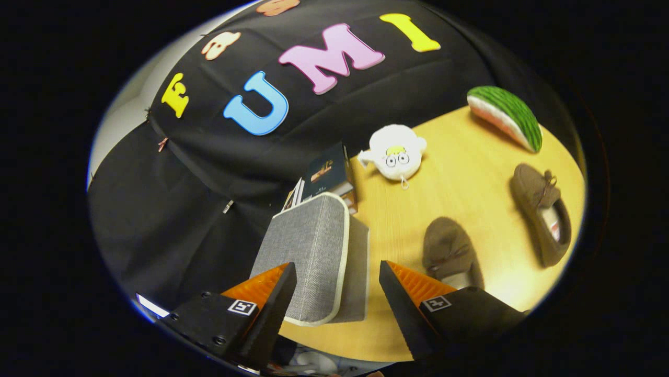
Q1. Depth of the black cloth wall at (209, 173) from the viewer, in millimetres?
A1. 874 mm.

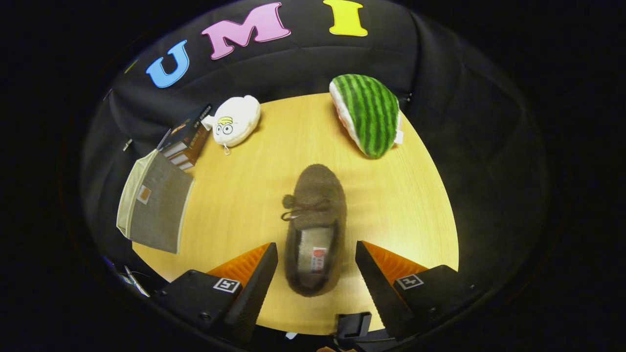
Q2. Depth of the watermelon plush at (369, 115) from the viewer, in millimetres?
A2. 273 mm.

